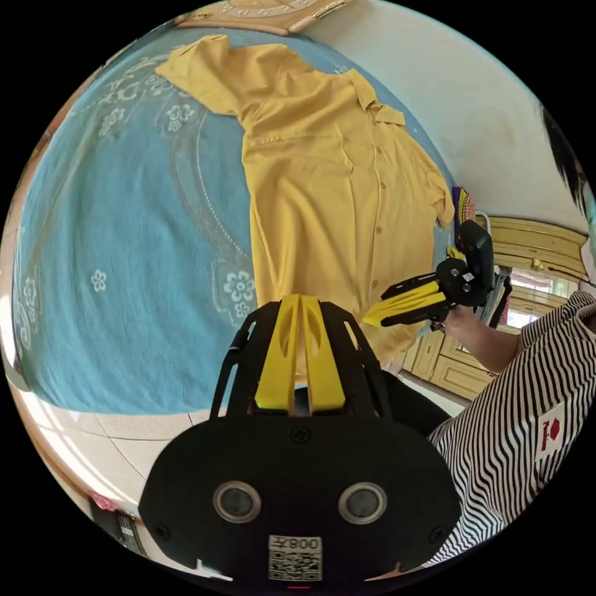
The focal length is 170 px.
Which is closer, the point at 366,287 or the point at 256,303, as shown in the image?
the point at 256,303

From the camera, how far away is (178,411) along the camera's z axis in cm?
17.0

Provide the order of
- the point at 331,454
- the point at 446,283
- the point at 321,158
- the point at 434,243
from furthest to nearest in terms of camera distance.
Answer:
the point at 434,243
the point at 321,158
the point at 446,283
the point at 331,454

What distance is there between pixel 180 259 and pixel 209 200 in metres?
0.069

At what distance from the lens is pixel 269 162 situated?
0.555 ft

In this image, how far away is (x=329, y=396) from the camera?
0.207 feet

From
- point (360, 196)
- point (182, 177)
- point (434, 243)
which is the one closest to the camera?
point (182, 177)

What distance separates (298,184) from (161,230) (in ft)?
0.570

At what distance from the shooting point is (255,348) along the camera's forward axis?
0.083m

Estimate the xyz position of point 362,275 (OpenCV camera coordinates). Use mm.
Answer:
(108, -47, 290)

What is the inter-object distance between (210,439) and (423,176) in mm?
701

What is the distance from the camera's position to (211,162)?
141 millimetres

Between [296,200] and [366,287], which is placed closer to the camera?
[296,200]

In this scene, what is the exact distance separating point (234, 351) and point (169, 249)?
138mm

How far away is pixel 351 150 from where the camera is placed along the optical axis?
22.7cm

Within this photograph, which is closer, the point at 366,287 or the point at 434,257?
the point at 366,287

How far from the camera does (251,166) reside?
160 millimetres

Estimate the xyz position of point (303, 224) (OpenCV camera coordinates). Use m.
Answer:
(0.004, -0.103, 0.216)

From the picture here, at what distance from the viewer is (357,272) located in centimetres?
28.3

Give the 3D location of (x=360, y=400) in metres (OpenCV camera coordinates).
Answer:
(0.024, 0.039, 0.061)

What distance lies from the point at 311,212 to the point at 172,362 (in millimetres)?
255

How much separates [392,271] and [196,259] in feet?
1.182

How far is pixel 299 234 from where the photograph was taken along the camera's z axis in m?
0.213
